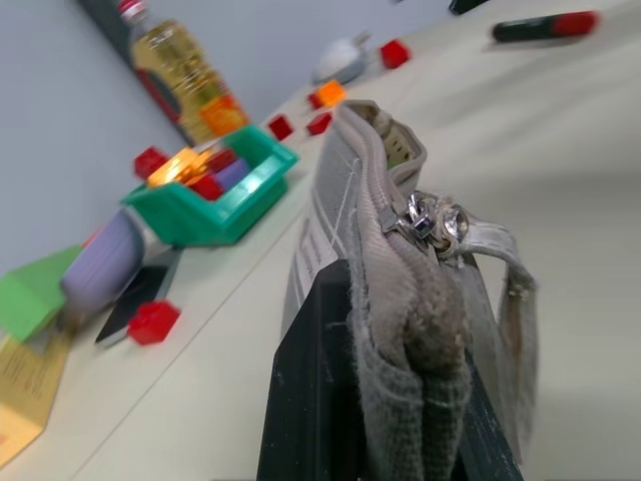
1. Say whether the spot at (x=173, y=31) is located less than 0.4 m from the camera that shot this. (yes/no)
no
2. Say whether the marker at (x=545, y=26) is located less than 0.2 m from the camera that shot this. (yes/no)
no
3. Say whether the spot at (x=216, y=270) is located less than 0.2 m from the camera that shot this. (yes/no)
no
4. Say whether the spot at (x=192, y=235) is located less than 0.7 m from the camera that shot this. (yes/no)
yes
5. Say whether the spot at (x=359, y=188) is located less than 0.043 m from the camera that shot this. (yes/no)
no
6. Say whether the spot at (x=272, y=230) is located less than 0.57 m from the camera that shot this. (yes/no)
yes
